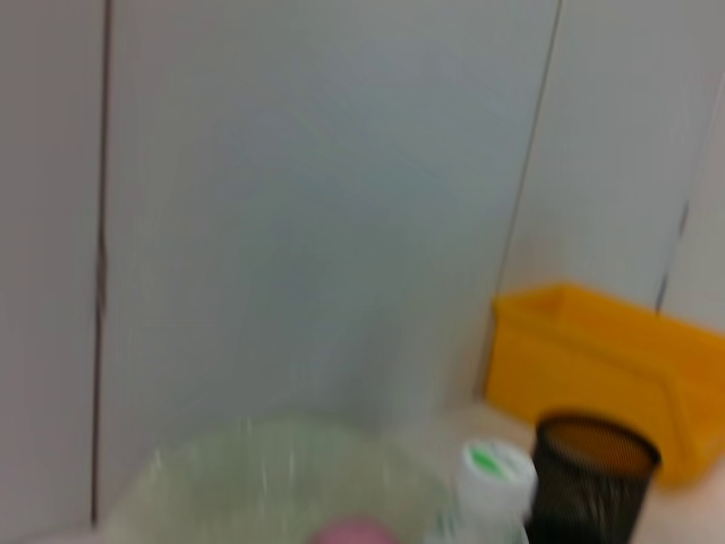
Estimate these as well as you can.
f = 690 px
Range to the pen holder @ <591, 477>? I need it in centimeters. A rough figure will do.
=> 44
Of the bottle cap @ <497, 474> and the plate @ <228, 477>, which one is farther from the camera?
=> plate
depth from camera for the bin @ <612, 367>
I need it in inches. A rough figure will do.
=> 24
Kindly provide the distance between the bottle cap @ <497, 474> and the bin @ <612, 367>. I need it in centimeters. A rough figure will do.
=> 37
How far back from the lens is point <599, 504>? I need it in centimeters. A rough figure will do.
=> 45
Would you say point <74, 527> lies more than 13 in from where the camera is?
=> yes
